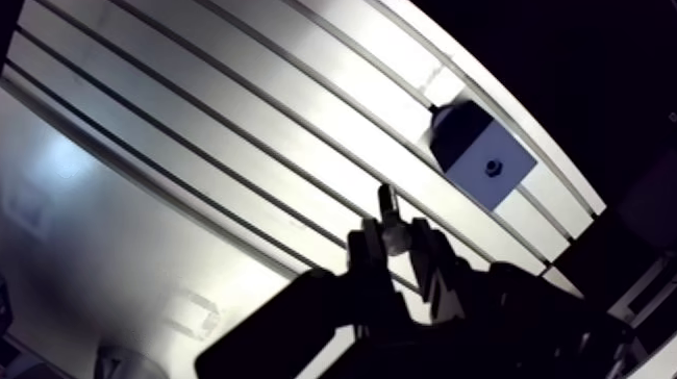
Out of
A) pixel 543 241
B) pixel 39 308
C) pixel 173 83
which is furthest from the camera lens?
pixel 39 308

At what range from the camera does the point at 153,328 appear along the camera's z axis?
557mm

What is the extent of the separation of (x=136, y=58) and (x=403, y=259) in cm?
41.4

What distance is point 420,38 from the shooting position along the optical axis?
39.5cm

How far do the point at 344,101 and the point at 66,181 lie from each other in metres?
0.376

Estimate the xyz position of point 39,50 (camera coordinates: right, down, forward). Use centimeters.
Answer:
(-37.0, -17.6, 37.1)

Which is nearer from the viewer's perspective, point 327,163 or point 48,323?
point 327,163

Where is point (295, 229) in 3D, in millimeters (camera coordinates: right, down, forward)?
(-53, 50, 492)

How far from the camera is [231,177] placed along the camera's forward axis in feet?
1.510

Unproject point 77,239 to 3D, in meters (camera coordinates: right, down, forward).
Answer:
(-0.375, 0.072, 0.484)

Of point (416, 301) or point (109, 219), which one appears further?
point (416, 301)

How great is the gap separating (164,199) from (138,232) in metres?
0.068

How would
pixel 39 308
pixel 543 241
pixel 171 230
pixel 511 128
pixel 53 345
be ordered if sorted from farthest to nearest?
pixel 53 345, pixel 39 308, pixel 543 241, pixel 171 230, pixel 511 128

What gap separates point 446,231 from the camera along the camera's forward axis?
1.627ft

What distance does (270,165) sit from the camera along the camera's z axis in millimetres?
452

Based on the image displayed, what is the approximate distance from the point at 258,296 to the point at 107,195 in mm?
244

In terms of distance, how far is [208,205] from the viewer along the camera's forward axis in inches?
18.77

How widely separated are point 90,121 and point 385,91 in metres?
0.359

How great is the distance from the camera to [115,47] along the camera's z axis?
1.261ft

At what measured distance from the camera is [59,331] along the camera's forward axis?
57.3 centimetres

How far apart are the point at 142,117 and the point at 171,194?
104 mm

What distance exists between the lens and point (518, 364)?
0.257ft

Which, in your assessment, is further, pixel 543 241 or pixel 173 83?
pixel 543 241
